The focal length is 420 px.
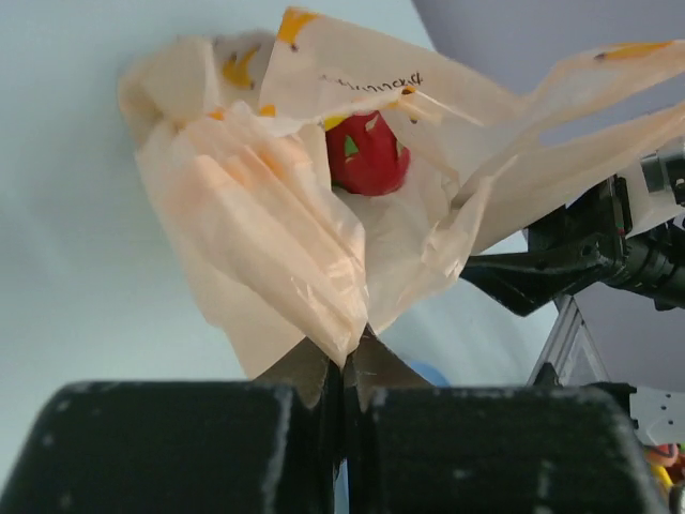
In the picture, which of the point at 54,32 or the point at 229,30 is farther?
the point at 229,30

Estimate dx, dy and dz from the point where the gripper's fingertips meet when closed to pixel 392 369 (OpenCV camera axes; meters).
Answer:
(0.011, 0.006, -0.063)

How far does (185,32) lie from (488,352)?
56.1 cm

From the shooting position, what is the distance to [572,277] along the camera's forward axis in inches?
11.63

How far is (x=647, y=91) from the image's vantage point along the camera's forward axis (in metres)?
0.65

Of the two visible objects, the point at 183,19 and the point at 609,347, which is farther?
the point at 609,347

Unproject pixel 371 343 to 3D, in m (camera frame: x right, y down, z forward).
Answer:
(0.006, 0.022, 0.103)

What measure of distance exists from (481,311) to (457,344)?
87mm

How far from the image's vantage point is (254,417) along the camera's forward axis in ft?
0.11

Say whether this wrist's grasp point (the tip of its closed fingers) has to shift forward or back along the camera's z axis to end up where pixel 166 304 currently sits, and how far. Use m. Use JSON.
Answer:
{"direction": "forward", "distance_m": 0.182}

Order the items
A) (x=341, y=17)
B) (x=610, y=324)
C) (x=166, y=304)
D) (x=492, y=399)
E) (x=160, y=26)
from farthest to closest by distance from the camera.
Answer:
(x=610, y=324)
(x=341, y=17)
(x=160, y=26)
(x=166, y=304)
(x=492, y=399)

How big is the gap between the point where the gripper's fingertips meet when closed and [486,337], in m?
0.54

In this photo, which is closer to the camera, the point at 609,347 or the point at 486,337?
the point at 486,337

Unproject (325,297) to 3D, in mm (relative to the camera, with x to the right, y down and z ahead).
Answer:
(-5, 11, 106)

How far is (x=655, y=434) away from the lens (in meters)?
0.52

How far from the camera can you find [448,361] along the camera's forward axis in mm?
555

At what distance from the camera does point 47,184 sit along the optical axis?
29.6cm

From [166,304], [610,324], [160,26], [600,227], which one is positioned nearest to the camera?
[600,227]

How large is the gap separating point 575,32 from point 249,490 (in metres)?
0.82

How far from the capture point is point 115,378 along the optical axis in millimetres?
297

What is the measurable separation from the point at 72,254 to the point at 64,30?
179 mm

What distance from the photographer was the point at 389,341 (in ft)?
1.59

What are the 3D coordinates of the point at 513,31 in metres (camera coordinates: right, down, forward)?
(0.285, -0.377, 0.712)

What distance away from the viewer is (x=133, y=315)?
0.31 metres

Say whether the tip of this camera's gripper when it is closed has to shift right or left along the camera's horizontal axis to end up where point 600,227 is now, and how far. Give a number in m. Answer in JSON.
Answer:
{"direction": "right", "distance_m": 0.177}

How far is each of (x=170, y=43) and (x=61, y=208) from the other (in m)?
0.19

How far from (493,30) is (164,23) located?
571mm
